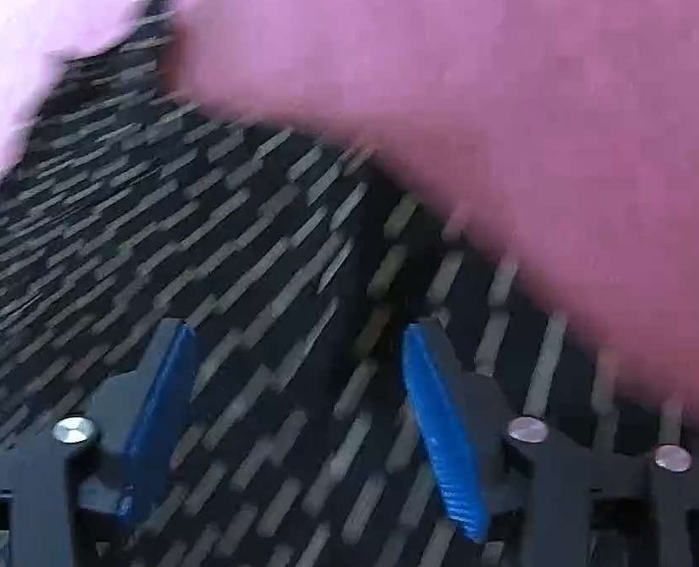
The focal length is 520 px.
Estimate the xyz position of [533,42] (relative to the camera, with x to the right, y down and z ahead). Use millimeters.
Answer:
(80, -98, 192)

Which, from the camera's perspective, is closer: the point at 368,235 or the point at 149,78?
the point at 368,235

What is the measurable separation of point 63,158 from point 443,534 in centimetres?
29.0

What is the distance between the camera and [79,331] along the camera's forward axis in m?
0.219

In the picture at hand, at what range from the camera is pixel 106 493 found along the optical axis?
6.7cm

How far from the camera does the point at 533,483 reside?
0.070 m

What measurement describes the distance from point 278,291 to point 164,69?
18.3cm

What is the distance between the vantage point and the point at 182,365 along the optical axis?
105 millimetres

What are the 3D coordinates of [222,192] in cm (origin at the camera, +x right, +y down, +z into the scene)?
(-5.4, -3.8, 21.3)

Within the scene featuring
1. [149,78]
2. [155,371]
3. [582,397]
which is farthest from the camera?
[149,78]

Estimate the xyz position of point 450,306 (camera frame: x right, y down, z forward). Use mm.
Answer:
(31, 8, 160)

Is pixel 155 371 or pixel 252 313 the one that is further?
pixel 252 313

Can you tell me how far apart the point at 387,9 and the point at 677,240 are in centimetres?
17.4

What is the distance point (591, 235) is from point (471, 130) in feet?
0.207

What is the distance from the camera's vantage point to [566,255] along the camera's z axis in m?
0.161

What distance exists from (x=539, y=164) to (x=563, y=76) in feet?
0.138

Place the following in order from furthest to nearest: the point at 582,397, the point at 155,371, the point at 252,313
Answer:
the point at 252,313
the point at 582,397
the point at 155,371

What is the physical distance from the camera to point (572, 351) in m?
0.144

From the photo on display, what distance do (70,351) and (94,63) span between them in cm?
21.0

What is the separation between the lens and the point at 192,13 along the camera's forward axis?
0.988ft

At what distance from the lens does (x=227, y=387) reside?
0.178 m

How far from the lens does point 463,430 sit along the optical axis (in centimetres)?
8.6

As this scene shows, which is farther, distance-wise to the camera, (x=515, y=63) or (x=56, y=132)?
(x=56, y=132)
